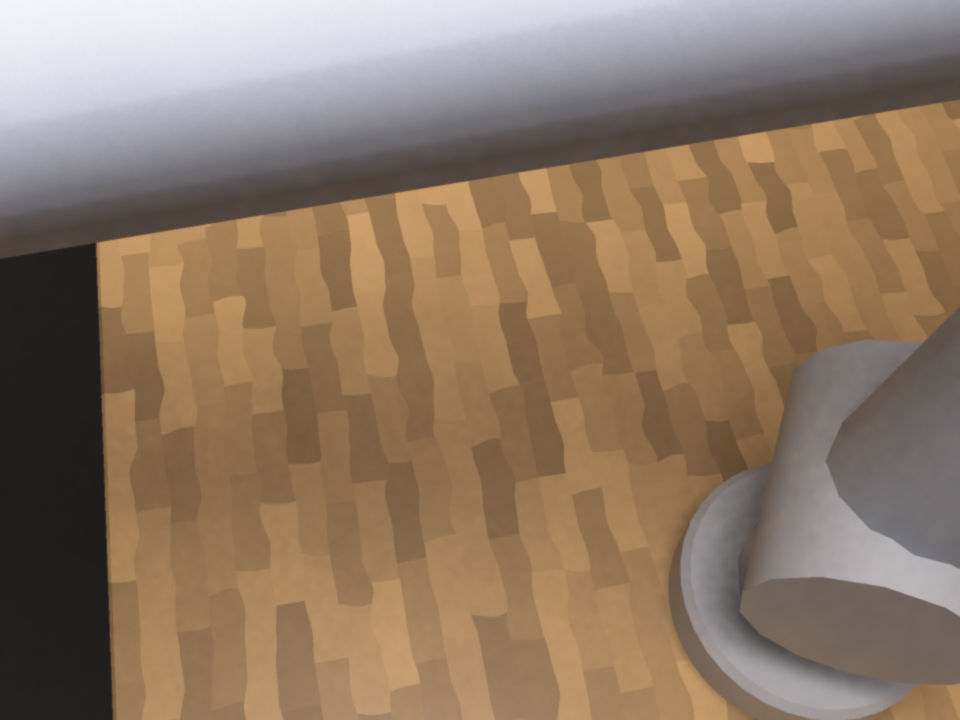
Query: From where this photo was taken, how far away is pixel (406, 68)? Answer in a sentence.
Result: From the viewpoint of this photo, pixel (406, 68) is 6.5 in away.
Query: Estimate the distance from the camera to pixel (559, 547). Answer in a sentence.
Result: The distance between the lens and pixel (559, 547) is 22.8 in.
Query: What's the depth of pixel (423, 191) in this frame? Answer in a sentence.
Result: The distance from the camera to pixel (423, 191) comes out to 26.8 in.
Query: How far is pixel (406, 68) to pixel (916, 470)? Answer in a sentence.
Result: The estimated distance from pixel (916, 470) to pixel (406, 68) is 10.9 in.
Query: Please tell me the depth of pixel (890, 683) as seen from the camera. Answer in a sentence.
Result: The z-distance from the camera to pixel (890, 683) is 20.5 in.
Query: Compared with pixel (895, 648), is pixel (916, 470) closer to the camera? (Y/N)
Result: Y
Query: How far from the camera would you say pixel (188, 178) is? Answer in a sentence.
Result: Measured from the camera, pixel (188, 178) is 7.1 in away.
